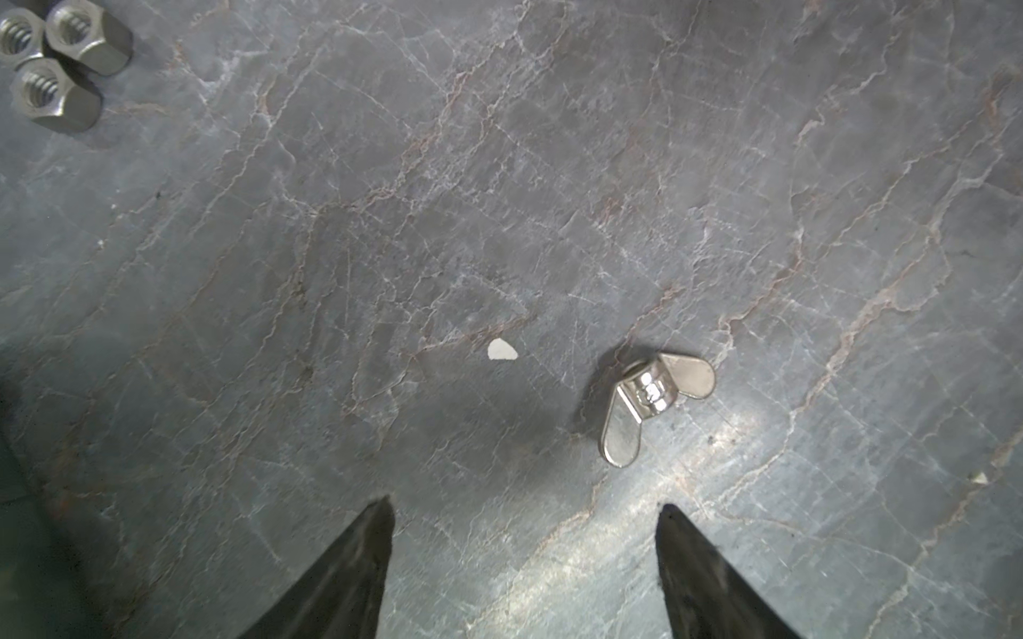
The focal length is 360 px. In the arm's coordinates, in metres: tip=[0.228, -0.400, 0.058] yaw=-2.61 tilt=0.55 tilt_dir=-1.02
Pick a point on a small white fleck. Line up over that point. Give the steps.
Small white fleck: pixel (498, 351)
Where the gripper would land: (521, 460)
Gap right in the image ≈ -0.008 m
Gap up in the image ≈ 0.041 m
Image right, in the arm's axes = (cos(yaw), sin(yaw)) = (cos(-2.61), sin(-2.61)) = (-0.862, -0.507)
Image up, in the arm's axes = (-sin(yaw), cos(yaw)) = (0.507, -0.862)
Move = gap right * image right + gap up * image up = -0.008 * (-0.862, -0.507) + 0.041 * (0.507, -0.862) = (0.028, -0.031) m
New position = tip + move = (0.228, -0.400) + (0.028, -0.031) = (0.256, -0.431) m
Distance to move = sqrt(0.028^2 + (-0.031)^2) = 0.042 m
Lined up to begin with (within 0.02 m)? 0.042 >= 0.02, so no
